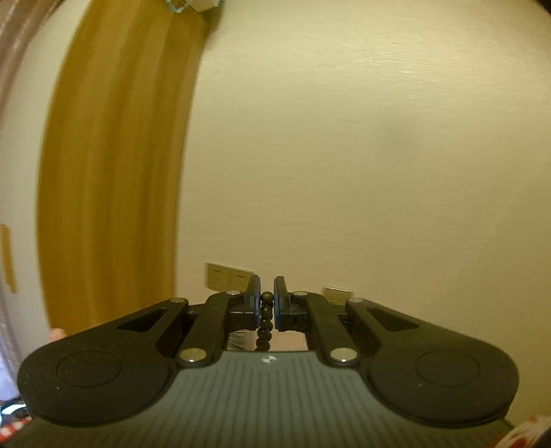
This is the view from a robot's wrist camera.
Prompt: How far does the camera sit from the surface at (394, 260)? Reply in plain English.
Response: 63.0 cm or so.

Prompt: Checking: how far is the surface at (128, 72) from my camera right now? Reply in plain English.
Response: Somewhere near 53.4 cm.

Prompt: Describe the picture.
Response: A dark gripper spans the bottom of the view in front of a plain pale wall, with a tall yellow-brown panel on the left.

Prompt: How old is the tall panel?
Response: Can't tell from the photo.

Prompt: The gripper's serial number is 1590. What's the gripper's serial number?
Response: 1590

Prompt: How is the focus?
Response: The background looks soft and somewhat blurry.

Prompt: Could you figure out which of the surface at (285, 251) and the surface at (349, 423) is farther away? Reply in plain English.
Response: That would be the surface at (285, 251).

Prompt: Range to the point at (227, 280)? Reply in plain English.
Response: It's 80.2 cm away.

